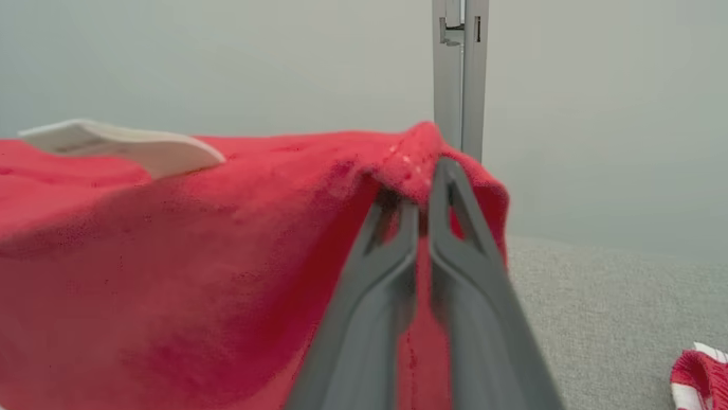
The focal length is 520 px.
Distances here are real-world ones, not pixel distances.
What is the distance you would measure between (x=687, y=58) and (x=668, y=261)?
297 mm

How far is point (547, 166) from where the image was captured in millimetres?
699

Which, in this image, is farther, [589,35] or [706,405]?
[589,35]

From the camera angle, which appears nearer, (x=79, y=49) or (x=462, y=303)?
(x=462, y=303)

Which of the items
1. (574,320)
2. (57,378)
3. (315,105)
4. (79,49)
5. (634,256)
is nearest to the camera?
(57,378)

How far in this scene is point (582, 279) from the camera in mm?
394

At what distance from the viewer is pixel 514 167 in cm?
71.8

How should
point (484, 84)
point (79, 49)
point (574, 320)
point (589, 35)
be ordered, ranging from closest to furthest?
point (574, 320), point (589, 35), point (484, 84), point (79, 49)

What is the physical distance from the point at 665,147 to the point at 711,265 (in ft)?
0.896

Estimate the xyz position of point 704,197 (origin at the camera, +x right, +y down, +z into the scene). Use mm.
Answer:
(439, -7, 645)

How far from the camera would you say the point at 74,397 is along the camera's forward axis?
195mm

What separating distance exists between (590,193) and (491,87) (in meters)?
0.200

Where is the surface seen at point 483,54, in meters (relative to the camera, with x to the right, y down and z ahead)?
(0.154, -0.195, 0.654)

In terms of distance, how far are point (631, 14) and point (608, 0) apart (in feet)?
0.101

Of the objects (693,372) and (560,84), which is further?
(560,84)

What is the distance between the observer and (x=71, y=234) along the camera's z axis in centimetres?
14.6

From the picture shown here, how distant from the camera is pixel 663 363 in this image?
315mm

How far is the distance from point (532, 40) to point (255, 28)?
0.389 m

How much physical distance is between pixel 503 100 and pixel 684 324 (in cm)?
39.8

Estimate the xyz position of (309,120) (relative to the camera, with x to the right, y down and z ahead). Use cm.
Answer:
(-8.2, -12.6, 77.9)

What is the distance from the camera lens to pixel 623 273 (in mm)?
398

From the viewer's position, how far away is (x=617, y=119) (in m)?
0.634

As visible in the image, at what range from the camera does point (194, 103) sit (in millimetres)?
842
